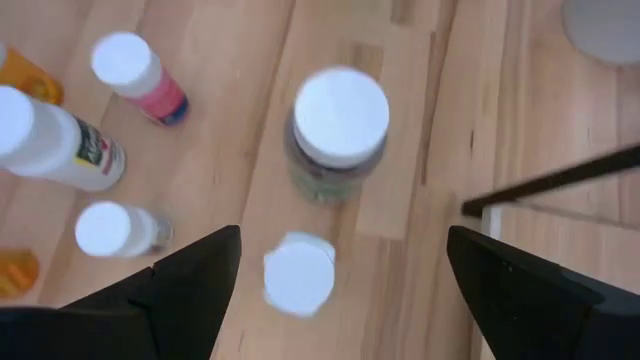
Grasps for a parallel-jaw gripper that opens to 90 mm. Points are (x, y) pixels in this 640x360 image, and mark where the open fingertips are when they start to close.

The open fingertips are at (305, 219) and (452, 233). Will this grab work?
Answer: No

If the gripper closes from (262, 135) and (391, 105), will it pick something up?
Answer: Yes

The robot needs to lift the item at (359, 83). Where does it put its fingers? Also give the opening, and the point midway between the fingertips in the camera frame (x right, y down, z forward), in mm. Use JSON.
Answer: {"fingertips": [[267, 123], [400, 157]], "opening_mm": 82, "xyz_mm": [10, -25, 194]}

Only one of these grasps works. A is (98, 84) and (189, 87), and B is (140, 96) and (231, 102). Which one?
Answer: A

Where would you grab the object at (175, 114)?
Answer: [[111, 108], [175, 57]]

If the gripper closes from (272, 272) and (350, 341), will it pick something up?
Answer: No

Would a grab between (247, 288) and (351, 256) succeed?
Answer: Yes

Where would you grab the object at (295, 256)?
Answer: [[249, 264], [346, 282]]

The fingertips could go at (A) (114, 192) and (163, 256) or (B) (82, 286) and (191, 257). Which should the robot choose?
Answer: A

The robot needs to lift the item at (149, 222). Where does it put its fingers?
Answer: [[120, 272], [137, 192]]

